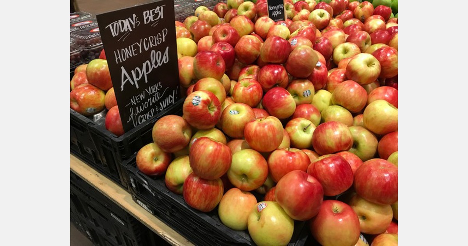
Between the black plastic crate @ (110, 143) and the surface at (124, 148), how far is it? Round it.
=> ~3 cm
Estimate how far the surface at (120, 194) lies from the surface at (98, 99) in the physical scene. Round it.
=> ~23 cm
How far away from the viewer does the black plastic crate @ (110, 143) sit? Round it.
=> ~71 cm
